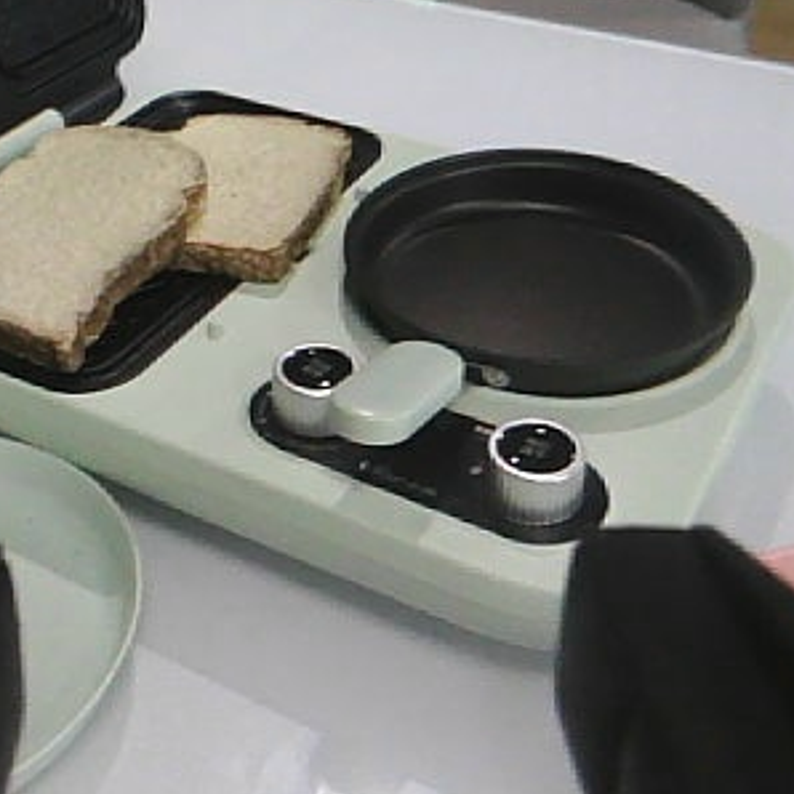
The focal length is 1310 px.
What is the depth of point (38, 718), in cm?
43.7
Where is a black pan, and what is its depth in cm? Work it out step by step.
Pixel: (576, 275)
Opposite edges: (346, 256), (750, 289)
Span in pixels = √((750 − 346)² + (289 − 256)²) = 405 px
Actual span ≈ 15.9 cm
Distance = focal length × actual span ÷ span in pixels = 1310 × 15.9 ÷ 405 = 51.4 cm
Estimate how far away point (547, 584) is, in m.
0.414
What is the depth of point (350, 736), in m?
0.438
